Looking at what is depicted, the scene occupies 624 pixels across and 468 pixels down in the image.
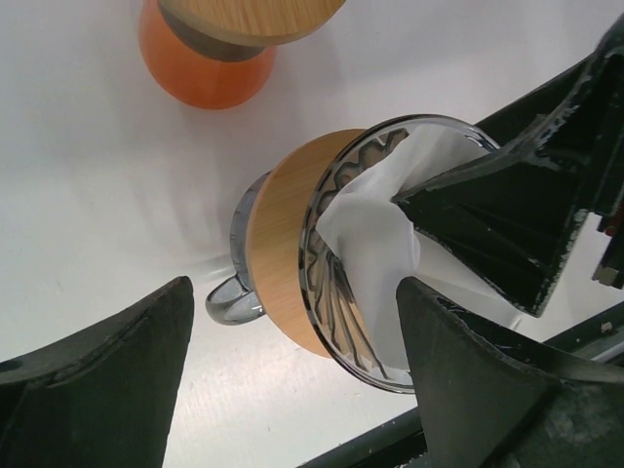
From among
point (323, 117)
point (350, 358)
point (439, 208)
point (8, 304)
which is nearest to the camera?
point (350, 358)

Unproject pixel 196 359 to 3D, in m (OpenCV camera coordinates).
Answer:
(-0.082, 0.089, 0.294)

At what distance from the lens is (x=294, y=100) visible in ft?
1.021

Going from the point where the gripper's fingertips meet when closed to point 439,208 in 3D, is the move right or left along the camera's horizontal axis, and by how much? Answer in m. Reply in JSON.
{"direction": "right", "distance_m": 0.060}

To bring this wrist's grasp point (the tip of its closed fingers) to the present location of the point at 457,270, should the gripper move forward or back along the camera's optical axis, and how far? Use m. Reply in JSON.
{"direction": "forward", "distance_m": 0.040}

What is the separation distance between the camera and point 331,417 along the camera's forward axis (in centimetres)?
33.4

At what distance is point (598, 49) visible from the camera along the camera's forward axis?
4.17 inches

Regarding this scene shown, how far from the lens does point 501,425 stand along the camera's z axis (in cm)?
7.4

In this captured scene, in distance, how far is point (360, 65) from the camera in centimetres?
32.8

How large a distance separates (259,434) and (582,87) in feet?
0.980

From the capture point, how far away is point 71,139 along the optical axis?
0.260 m

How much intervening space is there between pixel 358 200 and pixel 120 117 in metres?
0.186

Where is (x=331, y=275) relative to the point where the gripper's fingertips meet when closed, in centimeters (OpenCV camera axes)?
(1.4, -0.2, 1.3)

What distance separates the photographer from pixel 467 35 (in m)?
0.362

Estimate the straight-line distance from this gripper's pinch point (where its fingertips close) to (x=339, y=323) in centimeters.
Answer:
2.4

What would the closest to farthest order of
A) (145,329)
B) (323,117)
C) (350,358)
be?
(145,329)
(350,358)
(323,117)

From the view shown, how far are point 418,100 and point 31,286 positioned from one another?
31.5 centimetres

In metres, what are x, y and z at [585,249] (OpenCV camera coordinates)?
(0.273, 0.015, 0.424)

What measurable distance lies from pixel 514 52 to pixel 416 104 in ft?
0.381

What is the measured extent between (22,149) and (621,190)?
0.981 feet

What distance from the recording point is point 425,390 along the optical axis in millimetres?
119

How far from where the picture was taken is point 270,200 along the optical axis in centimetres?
19.9

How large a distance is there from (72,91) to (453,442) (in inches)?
11.11

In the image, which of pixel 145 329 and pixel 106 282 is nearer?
pixel 145 329

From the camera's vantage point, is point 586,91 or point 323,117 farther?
point 323,117

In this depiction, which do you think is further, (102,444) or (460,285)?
(460,285)

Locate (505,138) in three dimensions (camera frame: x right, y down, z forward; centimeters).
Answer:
(10.2, -5.0, 22.3)
